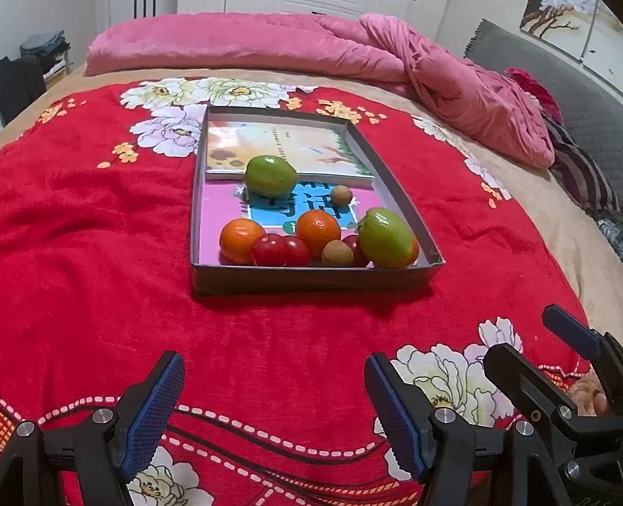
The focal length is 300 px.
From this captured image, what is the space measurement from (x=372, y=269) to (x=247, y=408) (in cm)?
13.9

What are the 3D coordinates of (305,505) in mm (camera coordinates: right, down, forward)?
(2, 164, 141)

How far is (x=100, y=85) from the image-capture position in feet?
1.55

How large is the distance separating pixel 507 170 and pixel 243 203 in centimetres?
68.9

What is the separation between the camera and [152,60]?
552mm

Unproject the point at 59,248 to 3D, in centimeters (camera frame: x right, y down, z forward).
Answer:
(-23.3, -1.0, 20.2)

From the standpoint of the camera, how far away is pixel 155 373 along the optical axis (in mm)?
87

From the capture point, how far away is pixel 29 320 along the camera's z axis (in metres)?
0.15

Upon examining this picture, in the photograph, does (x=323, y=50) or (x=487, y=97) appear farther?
(x=323, y=50)

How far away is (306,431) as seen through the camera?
0.557 feet

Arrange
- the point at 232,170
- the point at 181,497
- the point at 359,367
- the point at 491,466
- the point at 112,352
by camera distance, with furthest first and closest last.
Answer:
1. the point at 232,170
2. the point at 359,367
3. the point at 112,352
4. the point at 181,497
5. the point at 491,466

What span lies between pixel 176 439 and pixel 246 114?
1.350ft

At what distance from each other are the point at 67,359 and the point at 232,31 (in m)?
0.84

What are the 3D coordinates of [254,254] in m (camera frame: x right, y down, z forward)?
(-0.041, 0.001, 0.211)

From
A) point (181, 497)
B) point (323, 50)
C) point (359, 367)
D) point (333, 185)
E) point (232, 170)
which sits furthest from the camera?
point (323, 50)

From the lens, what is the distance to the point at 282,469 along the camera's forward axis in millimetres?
150

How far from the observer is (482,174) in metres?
0.49

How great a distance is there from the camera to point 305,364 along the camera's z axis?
0.661 ft

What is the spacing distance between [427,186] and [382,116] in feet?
0.68

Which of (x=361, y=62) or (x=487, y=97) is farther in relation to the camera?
(x=361, y=62)

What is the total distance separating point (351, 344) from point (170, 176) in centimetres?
24.7

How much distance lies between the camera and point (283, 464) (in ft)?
0.50

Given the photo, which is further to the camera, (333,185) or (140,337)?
(333,185)
